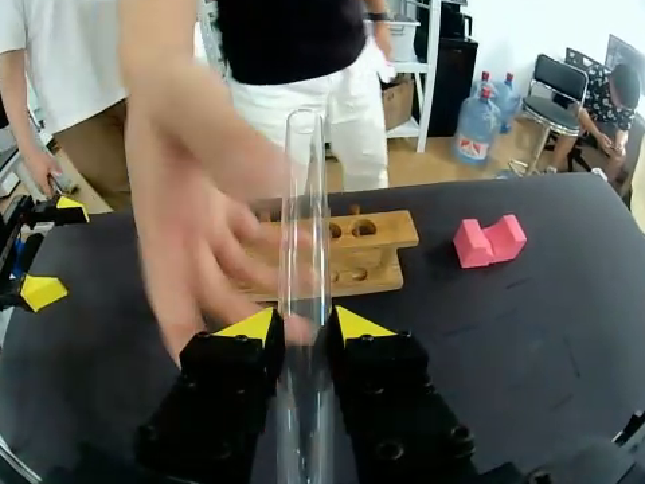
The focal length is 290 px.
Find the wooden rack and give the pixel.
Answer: 375,246
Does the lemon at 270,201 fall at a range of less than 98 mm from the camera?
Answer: I can't see the lemon here.
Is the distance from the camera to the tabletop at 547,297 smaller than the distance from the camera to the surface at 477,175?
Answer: Yes.
